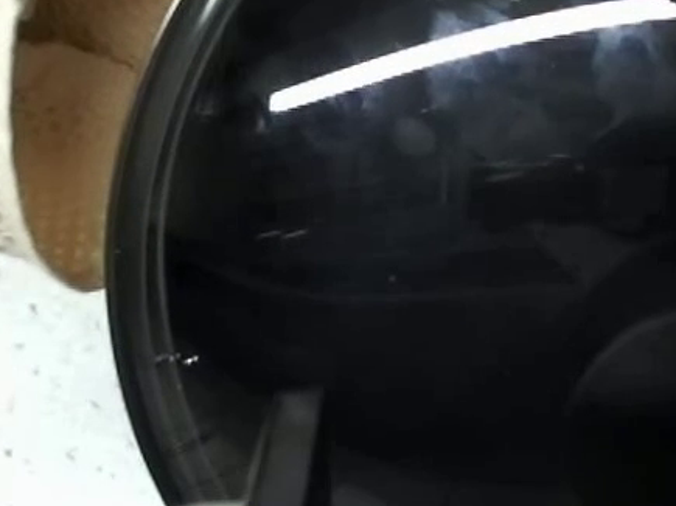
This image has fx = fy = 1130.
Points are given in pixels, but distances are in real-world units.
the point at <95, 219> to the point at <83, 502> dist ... 13.7 cm
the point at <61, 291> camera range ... 36.0 cm
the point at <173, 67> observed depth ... 25.9 cm
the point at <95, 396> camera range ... 37.1 cm
